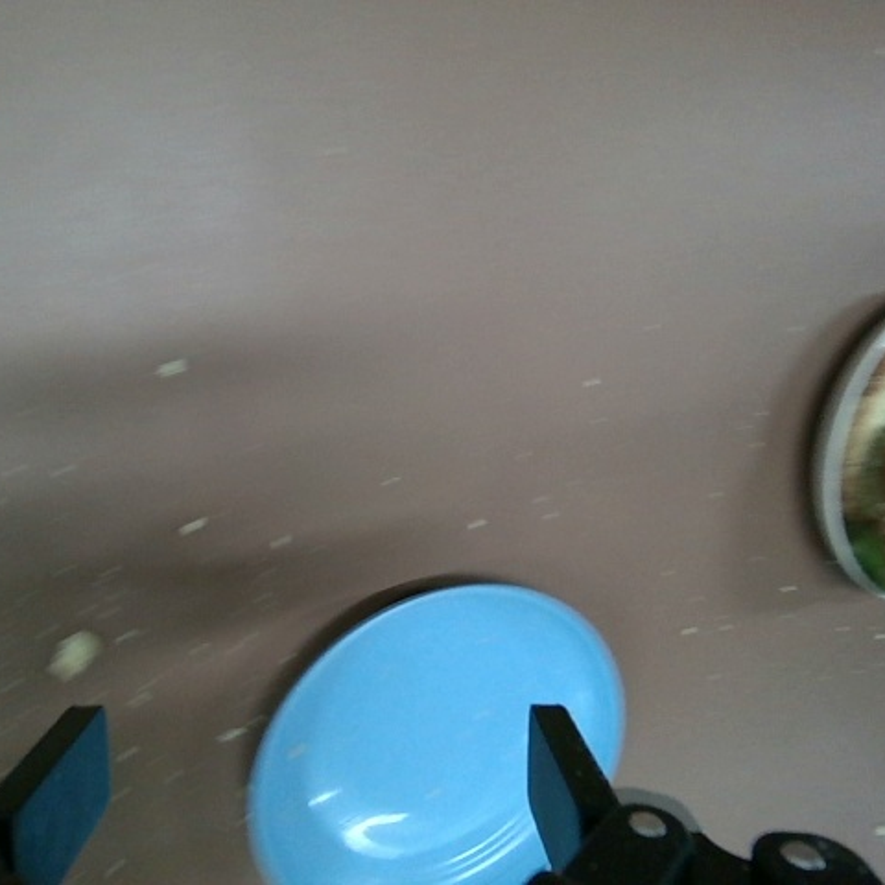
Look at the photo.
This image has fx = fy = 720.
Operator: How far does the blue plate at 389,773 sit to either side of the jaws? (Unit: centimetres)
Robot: right by 2.3 cm
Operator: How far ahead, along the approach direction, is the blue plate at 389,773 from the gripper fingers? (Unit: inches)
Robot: around 7.7 in
